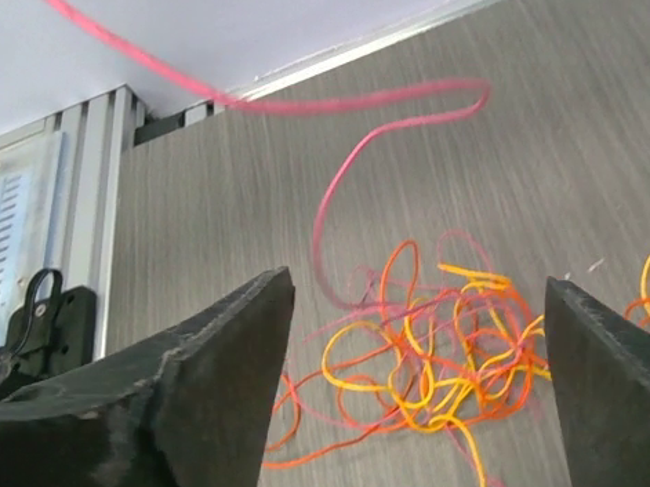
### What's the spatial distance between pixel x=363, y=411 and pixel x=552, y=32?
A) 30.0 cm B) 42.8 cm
A

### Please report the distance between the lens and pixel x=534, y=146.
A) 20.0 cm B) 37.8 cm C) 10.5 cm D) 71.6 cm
B

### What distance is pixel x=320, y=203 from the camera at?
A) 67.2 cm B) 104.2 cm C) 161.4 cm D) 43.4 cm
D

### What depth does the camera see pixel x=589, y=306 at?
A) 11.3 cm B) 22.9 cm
A

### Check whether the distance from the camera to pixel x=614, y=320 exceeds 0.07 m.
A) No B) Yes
B

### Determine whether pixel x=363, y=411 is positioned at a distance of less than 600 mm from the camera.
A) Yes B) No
A

